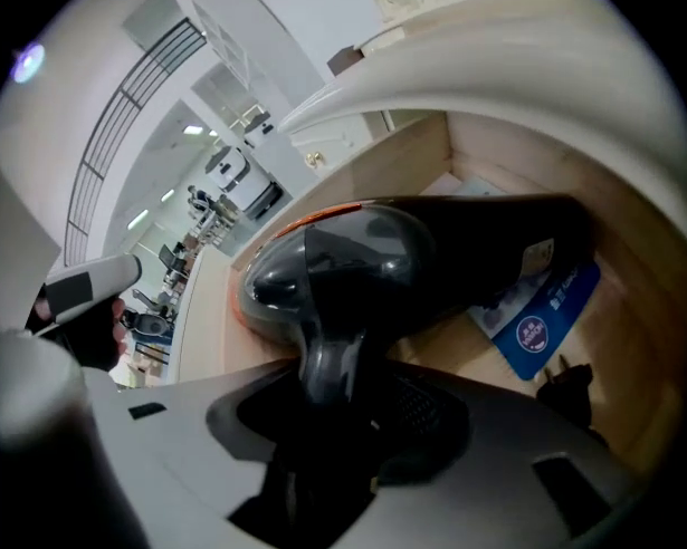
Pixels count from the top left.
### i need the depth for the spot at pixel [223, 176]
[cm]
178.8

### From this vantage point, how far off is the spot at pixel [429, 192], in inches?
6.2

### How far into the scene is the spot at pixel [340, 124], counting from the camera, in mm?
155

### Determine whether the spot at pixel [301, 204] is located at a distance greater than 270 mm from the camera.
Nope

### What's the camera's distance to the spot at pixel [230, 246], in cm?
258.5

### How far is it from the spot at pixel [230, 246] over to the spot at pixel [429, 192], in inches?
125.9

